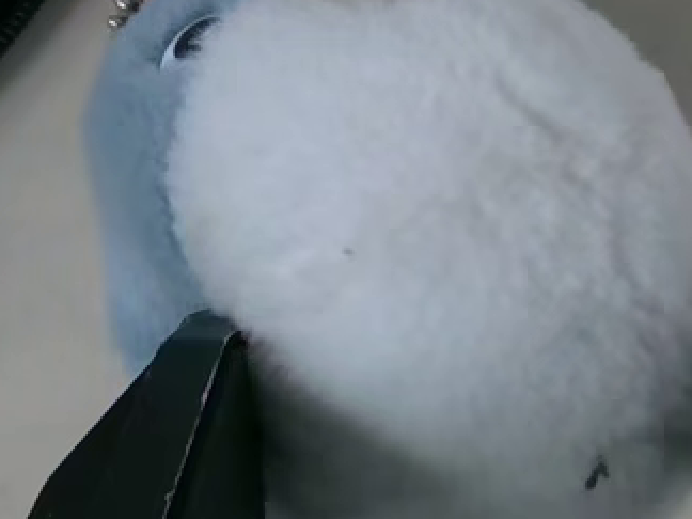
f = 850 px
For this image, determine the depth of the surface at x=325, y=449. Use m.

0.081

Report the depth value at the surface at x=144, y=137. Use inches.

3.7

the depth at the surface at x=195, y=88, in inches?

3.5

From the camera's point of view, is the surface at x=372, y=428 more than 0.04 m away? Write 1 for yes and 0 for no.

1

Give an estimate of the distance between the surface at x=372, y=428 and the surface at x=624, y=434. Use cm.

2.4

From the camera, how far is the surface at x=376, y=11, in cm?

8.1

